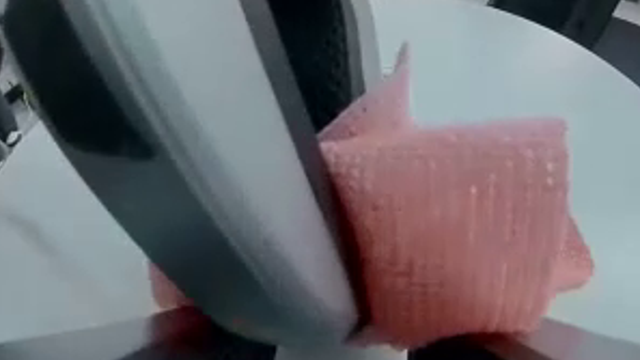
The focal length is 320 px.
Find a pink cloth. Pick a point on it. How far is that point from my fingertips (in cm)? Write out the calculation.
Where the fingertips would meet: pixel (325, 290), depth ≈ 10.7 cm
Pink cloth: pixel (447, 216), depth ≈ 5.7 cm
Ahead = object depth − fingertip depth = 5.7 − 10.7 = -5.0 cm
Right of the fingertips ≈ 2.6 cm
Down from the fingertips ≈ -3.9 cm
Straight-line distance = √(ahead² + right² + down²) = √((-5.0)² + 2.6² + (-3.9)²) = 6.9 cm
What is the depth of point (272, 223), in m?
0.05
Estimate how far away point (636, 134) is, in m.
0.17
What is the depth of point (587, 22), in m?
0.43
